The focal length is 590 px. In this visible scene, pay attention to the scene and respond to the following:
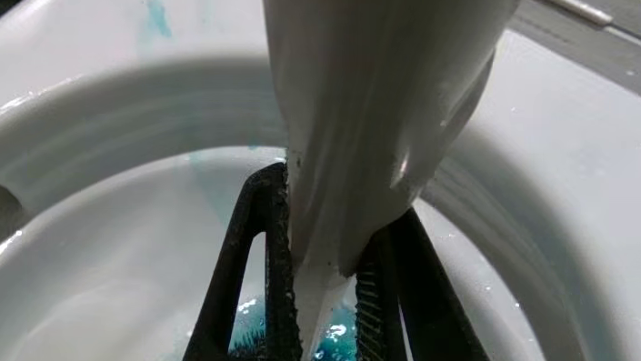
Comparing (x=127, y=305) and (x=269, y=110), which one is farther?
(x=127, y=305)

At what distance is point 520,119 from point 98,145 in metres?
0.189

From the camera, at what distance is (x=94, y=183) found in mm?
291

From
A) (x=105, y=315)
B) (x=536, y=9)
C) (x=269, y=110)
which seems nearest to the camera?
(x=536, y=9)

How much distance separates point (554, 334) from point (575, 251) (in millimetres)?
42

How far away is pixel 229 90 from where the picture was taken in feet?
0.894

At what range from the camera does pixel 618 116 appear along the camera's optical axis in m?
0.232

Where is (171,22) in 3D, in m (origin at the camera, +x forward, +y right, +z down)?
(0.263, -0.068, -0.071)

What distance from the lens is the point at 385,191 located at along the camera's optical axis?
0.298 feet

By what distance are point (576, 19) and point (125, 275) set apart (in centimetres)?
25.0

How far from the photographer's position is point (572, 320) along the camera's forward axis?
0.215 m

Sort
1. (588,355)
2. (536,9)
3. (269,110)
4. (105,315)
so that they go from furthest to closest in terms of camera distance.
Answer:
(105,315), (269,110), (536,9), (588,355)

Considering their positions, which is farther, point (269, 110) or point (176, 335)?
point (176, 335)

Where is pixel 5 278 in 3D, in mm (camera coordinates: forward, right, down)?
(278, -160, 49)

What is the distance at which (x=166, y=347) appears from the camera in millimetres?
333

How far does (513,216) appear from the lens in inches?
9.29

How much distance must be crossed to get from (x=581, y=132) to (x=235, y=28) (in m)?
0.147

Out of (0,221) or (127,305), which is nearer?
(0,221)

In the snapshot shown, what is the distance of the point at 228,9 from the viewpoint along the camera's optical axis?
0.873ft

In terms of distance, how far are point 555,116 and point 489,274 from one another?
7.4 centimetres

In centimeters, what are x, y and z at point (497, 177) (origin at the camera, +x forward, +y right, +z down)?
(23.4, 6.8, -0.1)

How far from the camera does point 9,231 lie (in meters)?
0.273

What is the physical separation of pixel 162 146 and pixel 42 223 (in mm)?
72
